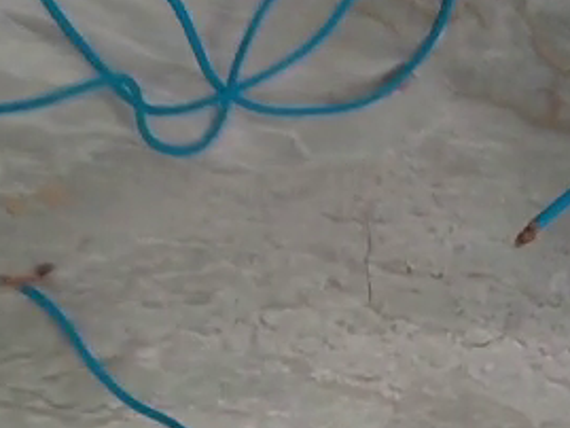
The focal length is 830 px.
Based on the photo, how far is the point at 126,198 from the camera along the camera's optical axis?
0.167 metres

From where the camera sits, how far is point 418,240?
0.197 meters

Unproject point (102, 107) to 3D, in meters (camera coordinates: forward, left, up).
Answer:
(0.165, 0.037, 0.021)

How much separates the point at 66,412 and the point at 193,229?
0.147 feet

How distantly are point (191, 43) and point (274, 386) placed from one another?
75 mm

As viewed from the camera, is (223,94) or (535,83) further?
(535,83)

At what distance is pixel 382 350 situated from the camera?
7.55 inches

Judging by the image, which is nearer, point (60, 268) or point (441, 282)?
point (60, 268)

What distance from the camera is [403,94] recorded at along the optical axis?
0.197 m

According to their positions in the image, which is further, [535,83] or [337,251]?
[535,83]

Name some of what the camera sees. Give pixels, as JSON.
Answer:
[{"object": "blue cables", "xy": [149, 113]}]

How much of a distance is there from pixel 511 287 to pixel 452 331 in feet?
0.067

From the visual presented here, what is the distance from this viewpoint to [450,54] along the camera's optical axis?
203mm

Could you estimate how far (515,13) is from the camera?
0.212 m

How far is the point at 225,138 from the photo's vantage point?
177mm

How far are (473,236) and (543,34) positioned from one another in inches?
2.17

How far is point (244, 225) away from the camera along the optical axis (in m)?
0.178

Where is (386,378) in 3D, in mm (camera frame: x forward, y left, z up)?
(192, -23, -38)
